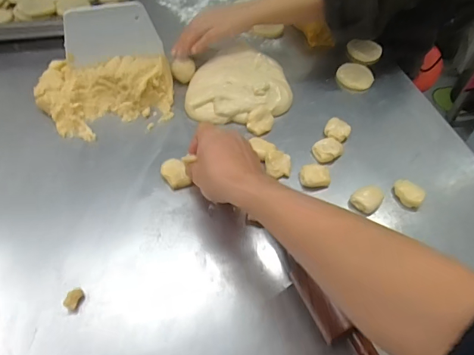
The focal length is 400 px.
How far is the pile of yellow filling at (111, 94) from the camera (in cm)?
62.0
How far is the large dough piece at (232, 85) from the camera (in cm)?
66.9
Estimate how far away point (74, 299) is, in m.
0.44
